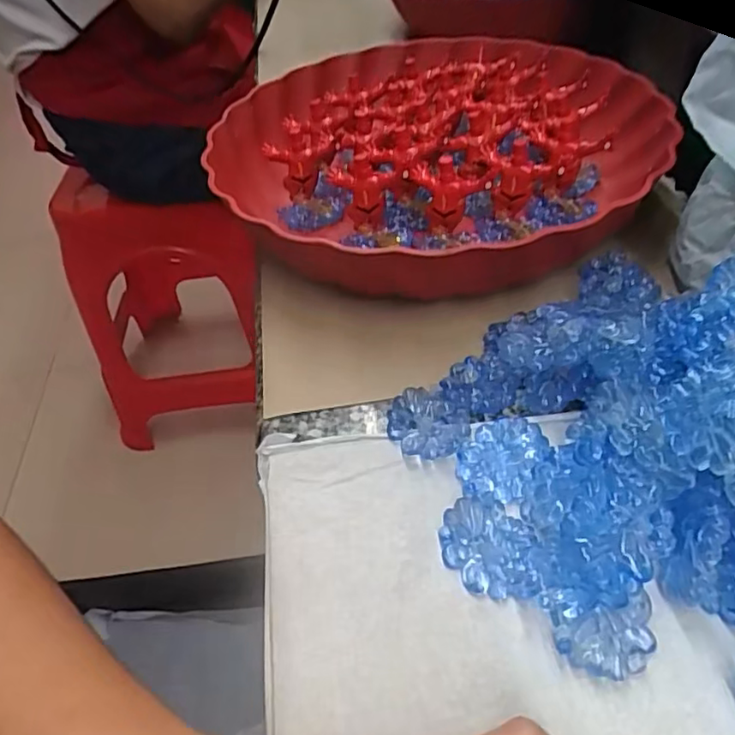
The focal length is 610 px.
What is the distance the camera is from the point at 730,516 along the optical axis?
180mm

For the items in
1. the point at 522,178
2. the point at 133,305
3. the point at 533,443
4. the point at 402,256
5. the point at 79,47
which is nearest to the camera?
the point at 533,443

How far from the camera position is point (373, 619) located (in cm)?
20.0

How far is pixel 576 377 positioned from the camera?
23.6 cm

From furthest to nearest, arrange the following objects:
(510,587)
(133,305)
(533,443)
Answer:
(133,305) > (533,443) > (510,587)

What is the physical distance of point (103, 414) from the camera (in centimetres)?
121.1

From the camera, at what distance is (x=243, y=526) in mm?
1280

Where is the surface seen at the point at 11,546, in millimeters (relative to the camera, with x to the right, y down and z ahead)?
(-139, 70, 238)

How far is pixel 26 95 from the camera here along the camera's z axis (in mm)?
790

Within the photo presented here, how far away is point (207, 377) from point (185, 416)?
112 mm

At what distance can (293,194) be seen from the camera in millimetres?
349

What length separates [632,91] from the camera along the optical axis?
0.342 metres

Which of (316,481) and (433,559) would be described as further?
(316,481)

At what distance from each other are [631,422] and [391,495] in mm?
89

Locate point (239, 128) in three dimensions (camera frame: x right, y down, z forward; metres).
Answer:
(-0.077, -0.143, 0.365)

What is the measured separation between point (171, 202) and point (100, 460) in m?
0.607

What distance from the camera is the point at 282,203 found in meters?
0.361

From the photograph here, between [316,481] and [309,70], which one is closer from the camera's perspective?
[316,481]

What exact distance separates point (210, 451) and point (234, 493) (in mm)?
110

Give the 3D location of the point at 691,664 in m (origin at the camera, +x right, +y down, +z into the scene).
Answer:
(0.097, 0.089, 0.183)

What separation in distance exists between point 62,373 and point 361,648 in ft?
3.939

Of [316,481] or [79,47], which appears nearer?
[316,481]

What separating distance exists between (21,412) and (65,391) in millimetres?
170
